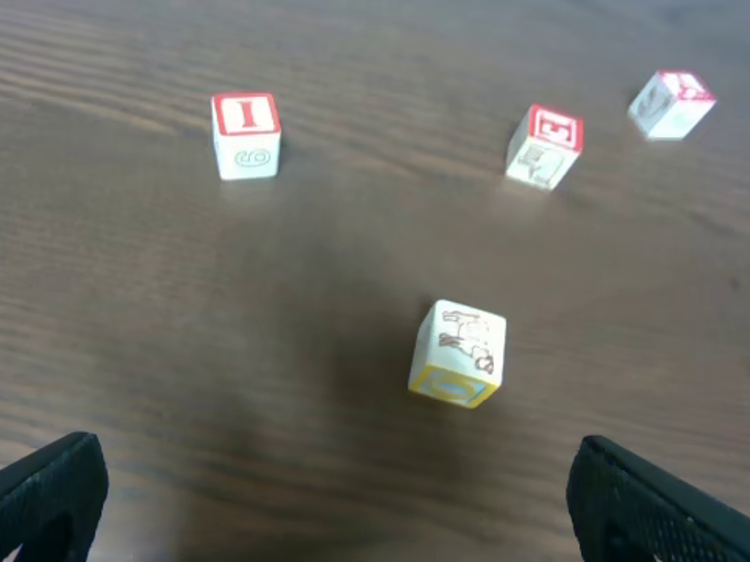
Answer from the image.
gripper-frame vertical shift to the plain white block near (675,100)	Up 36 millimetres.
forward fingertip travel left to the plain white block near (675,100)	259 millimetres.
the plain white block near (675,100) lateral offset from the jaws	Right 212 millimetres.
